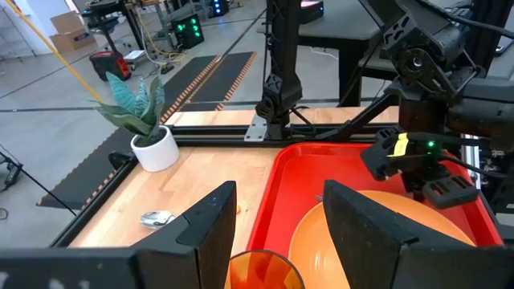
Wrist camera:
Prompt: Is the plate near (313, 254) positioned to the left or right of the gripper in this frame?
[A] right [B] left
Response: A

Prompt: What's the along-axis gap between the gripper tips and the plate near (313, 254)?
[A] 0.118 m [B] 0.218 m
Response: B

Prompt: Along the gripper frame's vertical axis, how far is the plate near (313, 254) from where the gripper points?
[A] 0.232 m down [B] 0.232 m up
Response: A

